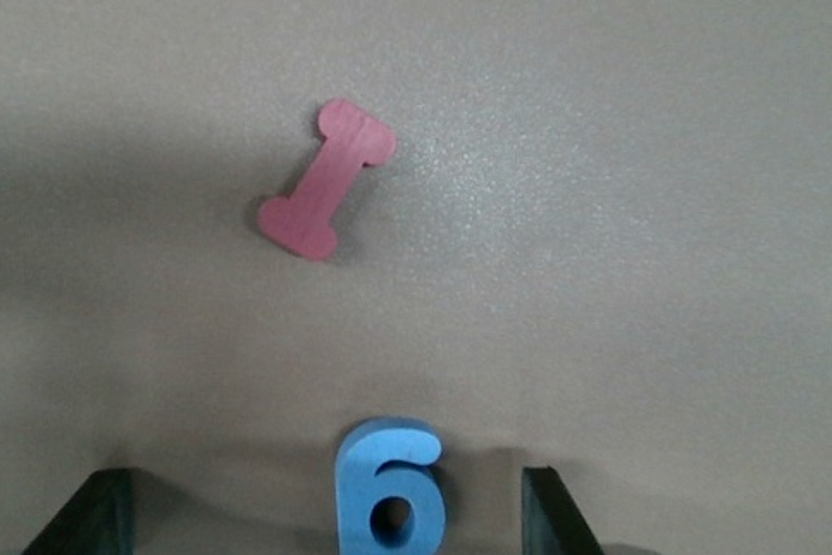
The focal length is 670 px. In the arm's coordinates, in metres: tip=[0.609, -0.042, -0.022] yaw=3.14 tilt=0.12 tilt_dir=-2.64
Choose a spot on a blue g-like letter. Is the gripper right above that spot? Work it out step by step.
Blue g-like letter: at (384, 457)
Spot straight below the gripper: (326, 479)
Offset right in the picture ≈ 0.012 m
Offset up in the picture ≈ 0.014 m
Picture right, in the arm's axes = (cos(yaw), sin(yaw)) = (cos(3.14), sin(3.14)) = (-1.000, 0.002)
Picture up, in the arm's axes = (-sin(yaw), cos(yaw)) = (-0.002, -1.000)
Move = offset right × picture right + offset up × picture up = 0.012 × (-1.000, 0.002) + 0.014 × (-0.002, -1.000) = (-0.012, -0.014) m
Target = tip + move = (0.609, -0.042) + (-0.012, -0.014) = (0.597, -0.056) m
Length of the move = √((-0.012)² + (-0.014)²) = 0.018 m
Lined up (within 0.02 m)? 0.018 < 0.02, so yes
